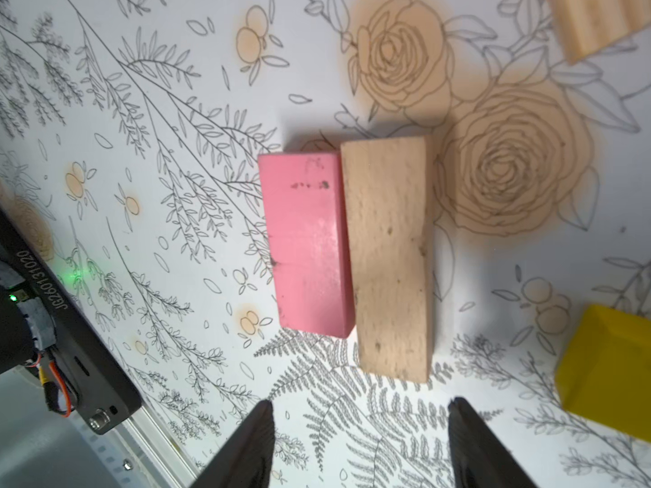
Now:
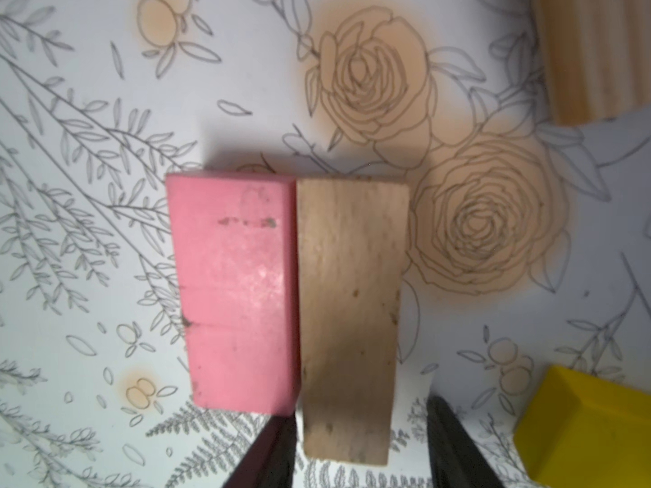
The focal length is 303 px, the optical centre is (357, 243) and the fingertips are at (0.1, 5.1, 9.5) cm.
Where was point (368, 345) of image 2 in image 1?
[403, 274]
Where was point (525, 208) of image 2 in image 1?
[546, 150]
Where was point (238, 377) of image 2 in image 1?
[308, 304]
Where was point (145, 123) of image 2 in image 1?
[243, 120]
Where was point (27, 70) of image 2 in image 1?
[176, 95]
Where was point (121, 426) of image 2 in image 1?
[238, 347]
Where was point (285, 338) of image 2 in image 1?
[340, 273]
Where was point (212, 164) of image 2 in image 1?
[288, 144]
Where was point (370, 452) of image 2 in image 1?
[411, 369]
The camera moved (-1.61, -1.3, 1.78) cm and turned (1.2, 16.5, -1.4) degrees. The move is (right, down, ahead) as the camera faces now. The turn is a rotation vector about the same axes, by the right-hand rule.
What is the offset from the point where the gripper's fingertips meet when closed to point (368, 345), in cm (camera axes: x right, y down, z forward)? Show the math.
Match in image 1: (403, 274)
Lens distortion: small
Corrected for the turn = (403, 274) rotated by (-1.2, -16.5, 1.4) degrees = (314, 280)
Disparity in y = 280 - 345 = -65 px
Pixels from centre = 280 - 243 = 37 px
Depth = (focal length * move down - pixels from centre * move ahead) / disparity = (303 * (-1.3) - 37 * 1.78) / (-65) = (-393.9 - 65.86) / (-65) = -459.76 / (-65) = 7.1 cm
Right of the camera ≈ 0.3 cm
Down from the camera ≈ 2.2 cm
From the fingertips = (right, down, depth) - fingertips = (0.3, 2.2, 7.1) - (0.1, 5.1, 9.5) = (0.2, -2.9, -2.4) cm
Between the fingers? no
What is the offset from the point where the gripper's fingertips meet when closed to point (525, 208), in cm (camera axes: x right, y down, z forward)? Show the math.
Match in image 1: (546, 150)
Lens distortion: small
Corrected for the turn = (546, 150) rotated by (-1.2, -16.5, 1.4) degrees = (442, 171)
Disparity in x = 442 - 525 = -83 px
Pixels from centre = 442 - 357 = 85 px
Depth = (focal length * move right - pixels from centre * move ahead) / disparity = (303 * (-1.61) - 85 * 1.78) / (-83) = (-487.83 - 151.3) / (-83) = -639.13 / (-83) = 7.7 cm
Right of the camera = (x - centre x) * depth / focal length = (525 - 357) * 7.7 / 303 = 4.3 cm
Down from the camera = (y - centre y) * depth / focal length = (208 - 243) * 7.7 / 303 = -0.9 cm
From the fingertips = (right, down, depth) - fingertips = (4.3, -0.9, 7.7) - (0.1, 5.1, 9.5) = (4.2, -6.0, -1.8) cm
Between the fingers? no
